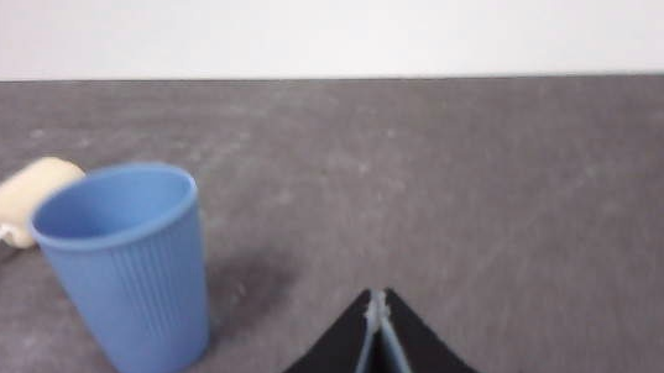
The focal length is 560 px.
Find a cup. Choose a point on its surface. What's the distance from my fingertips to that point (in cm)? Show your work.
Where the fingertips would meet: at (377, 303), depth: about 13.4 cm
Cup: at (105, 221), depth: about 31.8 cm
Ahead = object depth - fingertip depth = 31.8 - 13.4 = 18.4 cm
Right of the fingertips: about -15.5 cm
Down from the fingertips: about -1.1 cm
Straight-line distance = sqrt(ahead^2 + right^2 + down^2) = sqrt(18.4^2 + (-15.5)^2 + (-1.1)^2) = 24.1 cm
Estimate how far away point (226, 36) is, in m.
0.758
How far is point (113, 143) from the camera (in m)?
0.616
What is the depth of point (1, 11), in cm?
78.1
